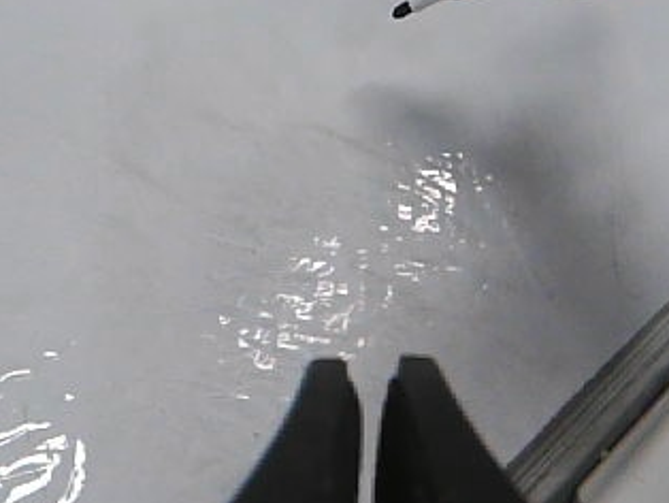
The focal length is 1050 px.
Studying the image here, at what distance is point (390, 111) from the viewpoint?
388 millimetres

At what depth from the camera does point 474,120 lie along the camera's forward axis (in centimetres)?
41.2

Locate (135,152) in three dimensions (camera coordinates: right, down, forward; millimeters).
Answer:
(-61, -31, 325)

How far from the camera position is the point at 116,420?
30.3 cm

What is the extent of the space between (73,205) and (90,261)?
0.67 inches

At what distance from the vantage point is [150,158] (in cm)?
32.8

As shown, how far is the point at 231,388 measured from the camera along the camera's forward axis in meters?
0.325

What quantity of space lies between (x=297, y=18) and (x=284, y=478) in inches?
11.95

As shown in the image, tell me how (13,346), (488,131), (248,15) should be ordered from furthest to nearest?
(488,131)
(248,15)
(13,346)

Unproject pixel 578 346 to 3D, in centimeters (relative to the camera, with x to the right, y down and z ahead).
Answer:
(9.5, 3.7, 41.2)

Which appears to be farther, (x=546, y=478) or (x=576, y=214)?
(x=576, y=214)

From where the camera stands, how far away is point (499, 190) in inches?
16.16

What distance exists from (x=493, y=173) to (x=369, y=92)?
0.062 metres

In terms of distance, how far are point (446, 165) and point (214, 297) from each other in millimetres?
115

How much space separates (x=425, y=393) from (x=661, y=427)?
563 millimetres

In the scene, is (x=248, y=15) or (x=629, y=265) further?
(x=629, y=265)

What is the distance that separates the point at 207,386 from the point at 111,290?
41 mm

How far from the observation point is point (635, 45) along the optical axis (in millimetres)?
485

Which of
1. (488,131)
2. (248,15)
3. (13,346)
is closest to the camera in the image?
(13,346)

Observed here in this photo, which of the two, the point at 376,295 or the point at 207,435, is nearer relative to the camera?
the point at 207,435

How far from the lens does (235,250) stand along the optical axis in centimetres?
33.8

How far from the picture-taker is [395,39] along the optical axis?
399 millimetres

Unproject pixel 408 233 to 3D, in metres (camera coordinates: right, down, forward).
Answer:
(0.027, -0.007, 0.379)
